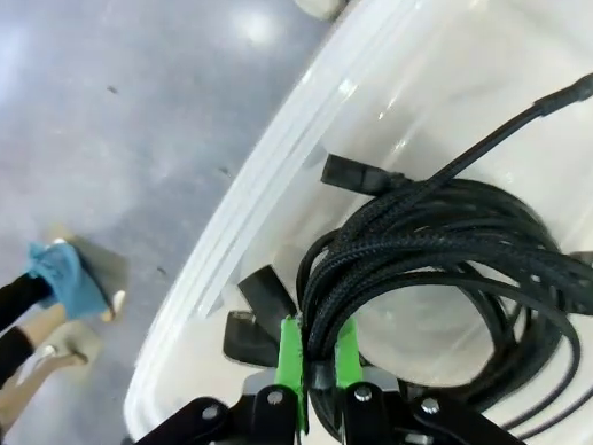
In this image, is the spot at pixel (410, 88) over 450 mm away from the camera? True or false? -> false
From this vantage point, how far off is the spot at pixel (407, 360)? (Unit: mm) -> About 263 mm from the camera.
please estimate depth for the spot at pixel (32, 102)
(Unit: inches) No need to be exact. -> 50 in.
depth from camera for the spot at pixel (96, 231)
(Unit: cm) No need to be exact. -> It's about 136 cm away.
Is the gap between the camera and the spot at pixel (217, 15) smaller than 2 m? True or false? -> true
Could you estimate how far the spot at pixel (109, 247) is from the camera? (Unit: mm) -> I'd say 1369 mm.
